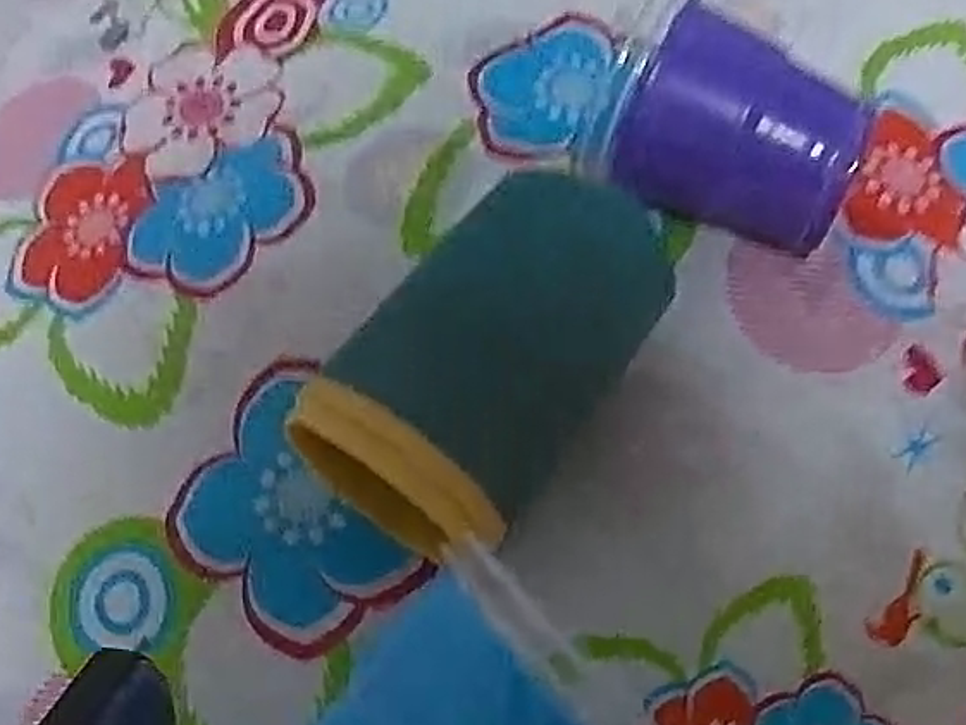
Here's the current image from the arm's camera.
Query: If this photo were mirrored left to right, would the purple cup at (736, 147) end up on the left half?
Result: yes
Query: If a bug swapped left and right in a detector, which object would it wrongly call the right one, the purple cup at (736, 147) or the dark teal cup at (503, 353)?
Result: the dark teal cup
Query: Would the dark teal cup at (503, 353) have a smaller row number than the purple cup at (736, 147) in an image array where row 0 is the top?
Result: no
